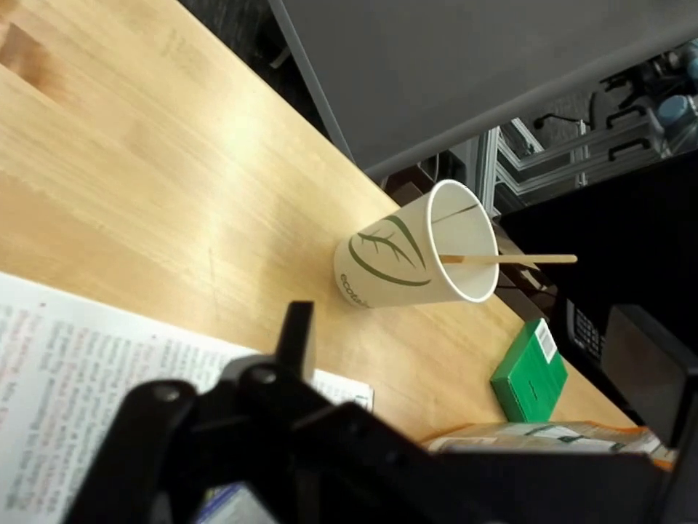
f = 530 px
Please work out how wide the cream tapered paper cup is. Round it. Use a full sentence.
In reality, the cream tapered paper cup is 0.07 m wide.

Depth estimate for the cream tapered paper cup, please. Round it. Use a full sentence.
The z-distance from the camera to the cream tapered paper cup is 0.38 m.

Along its longest axis, how long is the cream tapered paper cup? Round it. Use a full sentence.
From one end to the other, the cream tapered paper cup is roughly 0.12 m.

Which is farther out, the flat green cardboard box or the flat white panel? Use a full sentence.
Seen from the camera, of the flat green cardboard box and the flat white panel the further one is the flat green cardboard box.

